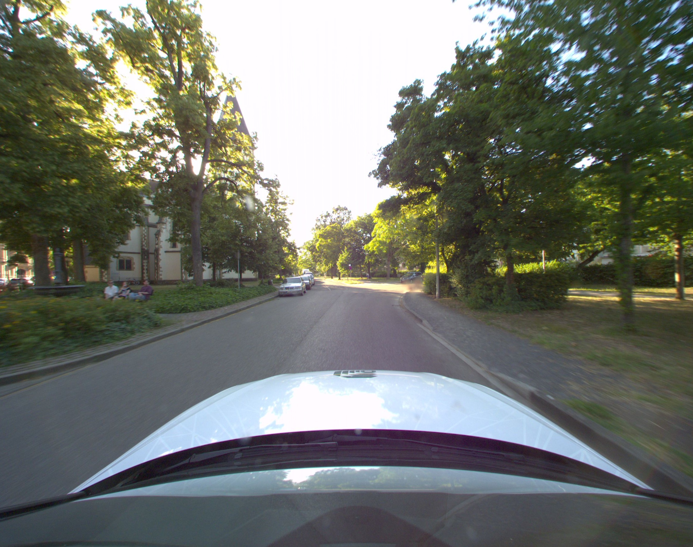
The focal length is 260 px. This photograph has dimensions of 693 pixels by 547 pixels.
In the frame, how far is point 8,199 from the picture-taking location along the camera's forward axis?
8.68 m

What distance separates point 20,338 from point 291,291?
14.1m

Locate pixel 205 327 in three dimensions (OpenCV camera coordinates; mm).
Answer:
(-4541, 1706, 8074)

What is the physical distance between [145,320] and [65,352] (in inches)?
91.0

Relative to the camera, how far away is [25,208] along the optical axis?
946cm

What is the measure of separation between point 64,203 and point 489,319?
15.9 metres

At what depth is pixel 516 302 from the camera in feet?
27.7

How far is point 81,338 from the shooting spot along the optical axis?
548cm

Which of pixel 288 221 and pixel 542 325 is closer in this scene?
pixel 542 325

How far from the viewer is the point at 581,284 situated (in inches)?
832

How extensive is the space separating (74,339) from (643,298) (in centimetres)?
1991

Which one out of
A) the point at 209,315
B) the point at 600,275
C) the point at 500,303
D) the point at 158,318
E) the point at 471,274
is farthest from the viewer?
the point at 600,275

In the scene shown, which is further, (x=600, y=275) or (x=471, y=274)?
(x=600, y=275)

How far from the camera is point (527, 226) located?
338 inches

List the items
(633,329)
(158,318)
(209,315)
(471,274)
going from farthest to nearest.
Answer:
1. (471,274)
2. (209,315)
3. (158,318)
4. (633,329)

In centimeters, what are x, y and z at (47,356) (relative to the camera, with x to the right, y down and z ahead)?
(-562, 155, 480)

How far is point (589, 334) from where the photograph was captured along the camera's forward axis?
17.3ft

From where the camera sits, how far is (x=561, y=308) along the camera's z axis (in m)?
8.81

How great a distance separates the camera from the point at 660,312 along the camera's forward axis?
8004 millimetres

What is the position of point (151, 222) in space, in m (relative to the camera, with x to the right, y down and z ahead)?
(-31.72, -7.74, 41.24)

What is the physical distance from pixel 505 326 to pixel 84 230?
23.0 m

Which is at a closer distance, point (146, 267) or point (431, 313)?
point (431, 313)

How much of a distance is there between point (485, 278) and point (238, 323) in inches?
351
